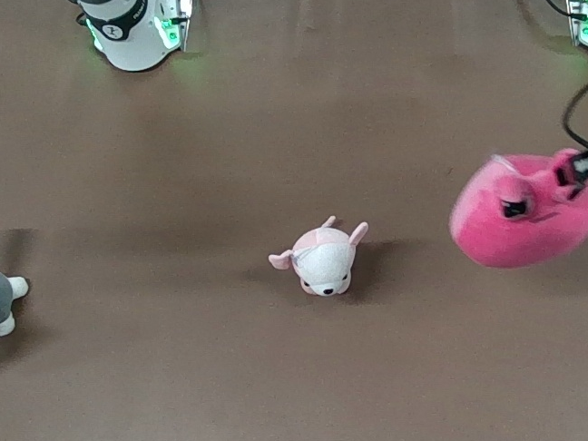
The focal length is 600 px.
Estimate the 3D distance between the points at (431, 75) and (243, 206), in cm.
48.2
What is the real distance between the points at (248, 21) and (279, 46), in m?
0.103
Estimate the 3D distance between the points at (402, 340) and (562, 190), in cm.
48.2
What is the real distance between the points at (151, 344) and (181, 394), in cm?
11.0
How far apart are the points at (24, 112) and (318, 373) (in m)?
0.842
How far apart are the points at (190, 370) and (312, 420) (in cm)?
23.7
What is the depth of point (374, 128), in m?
1.231
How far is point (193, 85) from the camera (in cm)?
127.9
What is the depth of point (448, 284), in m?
1.112
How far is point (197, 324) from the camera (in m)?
1.094
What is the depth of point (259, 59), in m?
1.303
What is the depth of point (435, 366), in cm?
106.0
